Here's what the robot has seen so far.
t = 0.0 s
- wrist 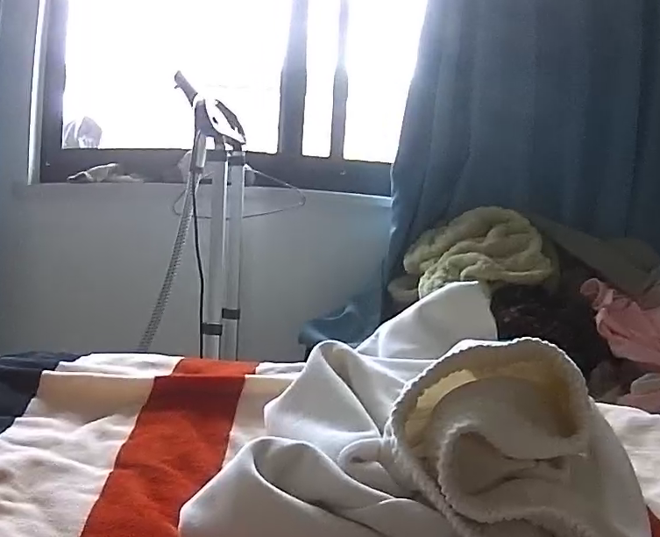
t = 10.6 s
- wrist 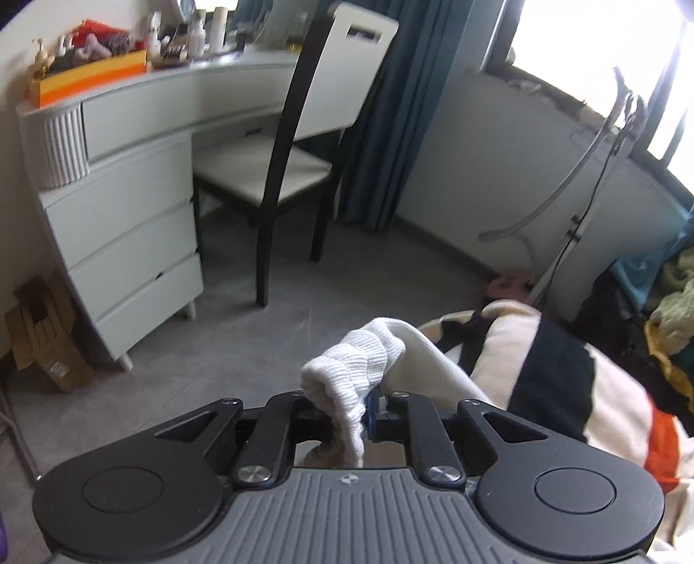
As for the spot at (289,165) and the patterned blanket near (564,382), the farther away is the spot at (289,165).
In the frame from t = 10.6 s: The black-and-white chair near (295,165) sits 101.7 centimetres from the camera.
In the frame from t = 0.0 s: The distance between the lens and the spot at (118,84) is 199.0 centimetres.
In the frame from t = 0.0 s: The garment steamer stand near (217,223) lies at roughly 180.4 centimetres from the camera.
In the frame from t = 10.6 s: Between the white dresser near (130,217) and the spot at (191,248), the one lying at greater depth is the spot at (191,248).
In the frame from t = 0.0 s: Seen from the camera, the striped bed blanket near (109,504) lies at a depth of 45.6 centimetres.
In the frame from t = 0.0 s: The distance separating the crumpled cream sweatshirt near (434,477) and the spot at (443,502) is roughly 1.9 centimetres.
